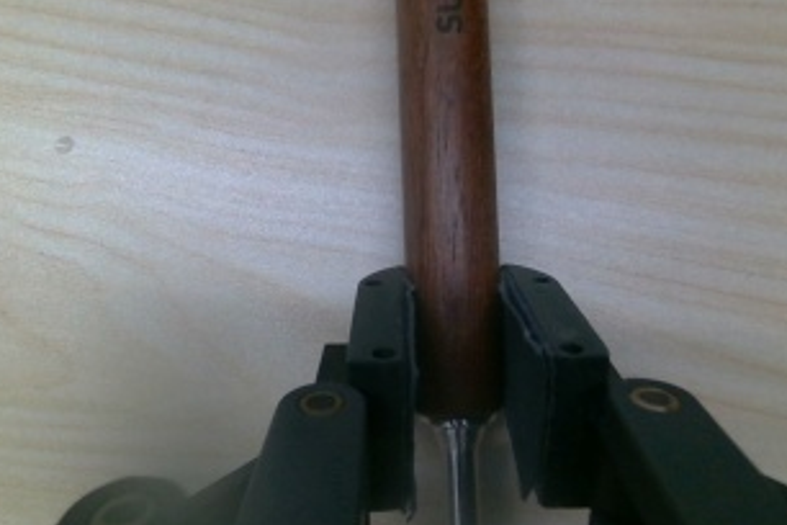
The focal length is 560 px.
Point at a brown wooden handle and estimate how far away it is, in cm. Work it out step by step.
Pixel: (446, 165)
Edges: (405, 196), (495, 192)
Apparent span = √((495 − 405)² + (196 − 192)²) = 90 px
True span ≈ 1.4 cm
Depth = focal length × true span ÷ apparent span = 560 × 1.4 ÷ 90 = 8.7 cm
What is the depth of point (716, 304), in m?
0.110
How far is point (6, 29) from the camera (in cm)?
11.5
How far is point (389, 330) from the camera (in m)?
0.076
